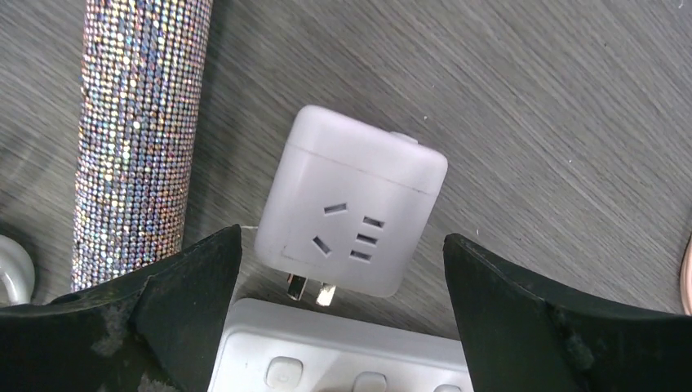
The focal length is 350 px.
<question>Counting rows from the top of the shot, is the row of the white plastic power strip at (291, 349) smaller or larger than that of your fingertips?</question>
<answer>larger</answer>
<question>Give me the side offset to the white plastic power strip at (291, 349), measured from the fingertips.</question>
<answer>2.2 centimeters left</answer>
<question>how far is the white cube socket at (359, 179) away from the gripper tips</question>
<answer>approximately 4.0 centimeters</answer>
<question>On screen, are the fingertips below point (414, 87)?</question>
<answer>yes</answer>
